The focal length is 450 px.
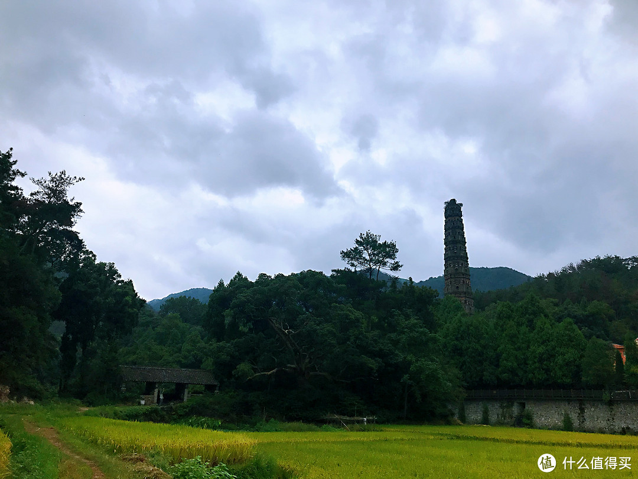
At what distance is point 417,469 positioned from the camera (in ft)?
47.0

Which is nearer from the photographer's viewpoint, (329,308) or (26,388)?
(26,388)

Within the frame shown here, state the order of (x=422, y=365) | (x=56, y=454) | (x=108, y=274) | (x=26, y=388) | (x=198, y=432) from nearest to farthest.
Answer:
(x=56, y=454) < (x=198, y=432) < (x=26, y=388) < (x=422, y=365) < (x=108, y=274)

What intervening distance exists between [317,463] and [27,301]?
2342 cm

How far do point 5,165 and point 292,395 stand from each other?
26.6 metres

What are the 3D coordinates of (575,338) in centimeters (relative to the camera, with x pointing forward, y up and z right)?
(4094, -892, 2313)

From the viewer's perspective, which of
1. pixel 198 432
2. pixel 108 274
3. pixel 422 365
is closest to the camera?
pixel 198 432

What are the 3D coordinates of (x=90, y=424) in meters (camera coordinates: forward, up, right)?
(18.12, -7.39, -9.11)

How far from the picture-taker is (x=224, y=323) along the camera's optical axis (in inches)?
1638

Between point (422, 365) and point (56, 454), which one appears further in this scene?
point (422, 365)

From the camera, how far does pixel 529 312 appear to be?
46812 mm

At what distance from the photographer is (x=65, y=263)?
3988 cm

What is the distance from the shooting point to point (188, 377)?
123ft

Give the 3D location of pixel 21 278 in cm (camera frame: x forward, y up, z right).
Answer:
(2830, -245, -1853)

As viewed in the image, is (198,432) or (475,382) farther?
(475,382)

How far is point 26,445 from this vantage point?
12.7 metres

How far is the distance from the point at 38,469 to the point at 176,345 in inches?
1940

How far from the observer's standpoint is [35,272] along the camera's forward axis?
2895 cm

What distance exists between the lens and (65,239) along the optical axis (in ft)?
130

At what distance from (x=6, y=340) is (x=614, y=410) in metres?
42.2

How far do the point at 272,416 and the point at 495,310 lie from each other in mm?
40524

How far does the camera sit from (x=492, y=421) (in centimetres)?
4228

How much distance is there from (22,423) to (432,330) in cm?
3527
